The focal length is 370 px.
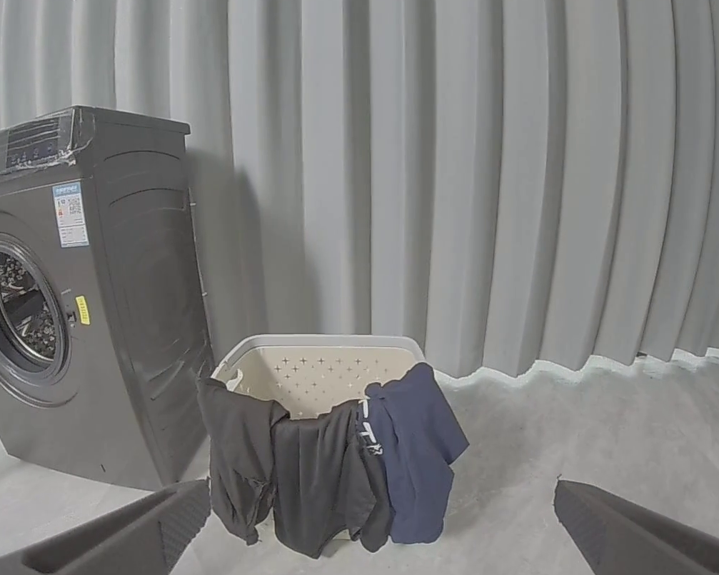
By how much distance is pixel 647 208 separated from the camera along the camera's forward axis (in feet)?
3.367

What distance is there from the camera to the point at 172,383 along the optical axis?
31.94 inches

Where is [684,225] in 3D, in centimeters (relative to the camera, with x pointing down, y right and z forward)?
(-22.8, 113.9, 103.3)

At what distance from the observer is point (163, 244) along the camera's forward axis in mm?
799

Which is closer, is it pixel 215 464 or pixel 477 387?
pixel 215 464

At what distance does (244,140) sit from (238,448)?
0.858 metres

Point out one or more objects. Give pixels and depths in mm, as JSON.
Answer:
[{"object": "floor", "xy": [615, 436], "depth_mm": 877}, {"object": "curtain", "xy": [402, 38], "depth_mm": 899}, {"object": "washer", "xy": [101, 308], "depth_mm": 600}, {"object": "basket", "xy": [304, 374], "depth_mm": 812}]

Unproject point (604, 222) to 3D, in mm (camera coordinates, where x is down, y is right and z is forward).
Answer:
(-211, 771, 1031)

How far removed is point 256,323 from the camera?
119.7 cm

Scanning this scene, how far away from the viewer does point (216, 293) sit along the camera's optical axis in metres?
1.129

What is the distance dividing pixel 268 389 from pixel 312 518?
0.323 meters

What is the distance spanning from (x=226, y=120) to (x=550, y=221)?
104.0 cm

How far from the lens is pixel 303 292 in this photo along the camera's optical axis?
3.918 ft

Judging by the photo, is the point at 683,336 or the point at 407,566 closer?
the point at 407,566

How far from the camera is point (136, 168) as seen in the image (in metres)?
0.679

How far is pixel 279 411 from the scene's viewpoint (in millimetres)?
558

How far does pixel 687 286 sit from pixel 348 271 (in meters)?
1.239
